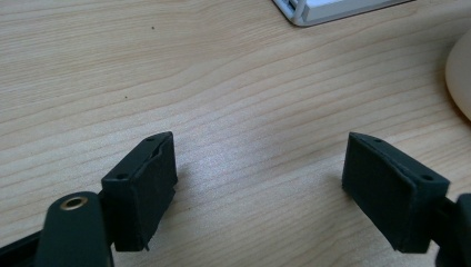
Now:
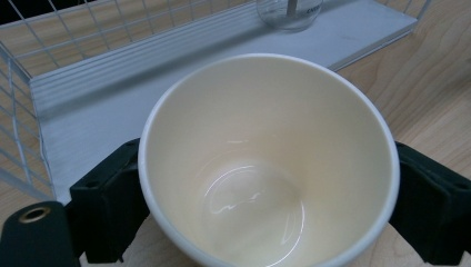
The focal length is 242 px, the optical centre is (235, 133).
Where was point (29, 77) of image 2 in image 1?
out of view
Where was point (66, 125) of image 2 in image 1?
out of view
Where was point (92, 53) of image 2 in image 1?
out of view
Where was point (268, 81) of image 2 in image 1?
out of view
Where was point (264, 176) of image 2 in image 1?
out of view
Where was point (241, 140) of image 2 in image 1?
out of view
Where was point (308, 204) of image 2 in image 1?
out of view
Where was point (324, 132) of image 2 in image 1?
out of view
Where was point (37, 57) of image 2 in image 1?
out of view
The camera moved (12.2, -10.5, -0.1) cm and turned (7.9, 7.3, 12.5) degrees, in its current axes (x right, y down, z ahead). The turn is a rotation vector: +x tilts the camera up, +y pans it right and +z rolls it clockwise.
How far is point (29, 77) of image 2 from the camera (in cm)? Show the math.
Same point in image 1: out of view, so can't triangulate
Estimated depth ≈ 23.6 cm
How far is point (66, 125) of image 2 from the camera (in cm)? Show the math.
Same point in image 1: out of view, so can't triangulate
Estimated depth ≈ 19.3 cm
